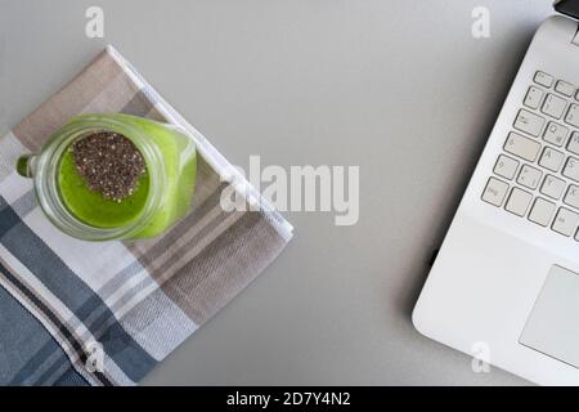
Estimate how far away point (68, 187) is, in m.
0.408
